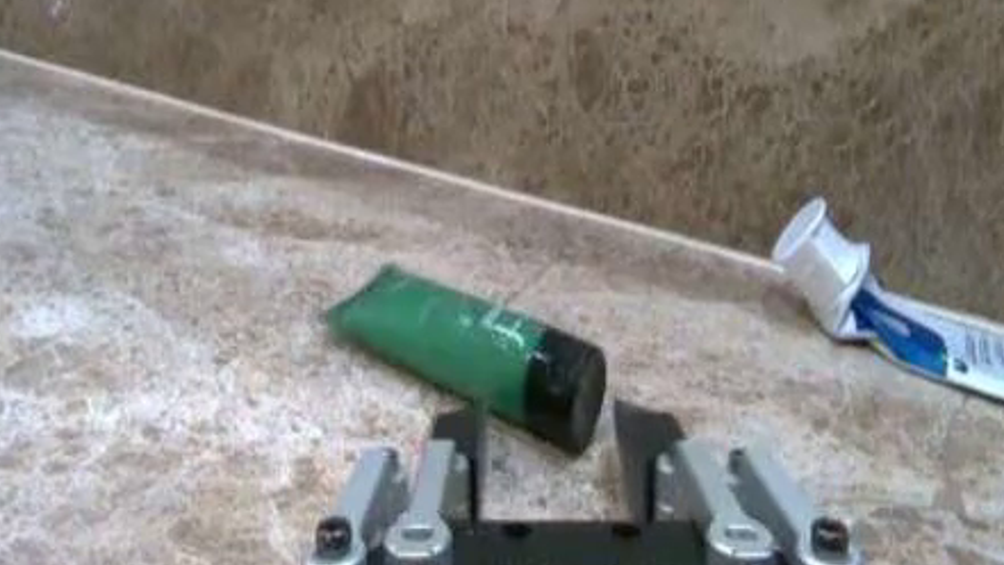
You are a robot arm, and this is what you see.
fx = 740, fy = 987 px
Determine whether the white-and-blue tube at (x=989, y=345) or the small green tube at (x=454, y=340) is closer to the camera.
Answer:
the small green tube
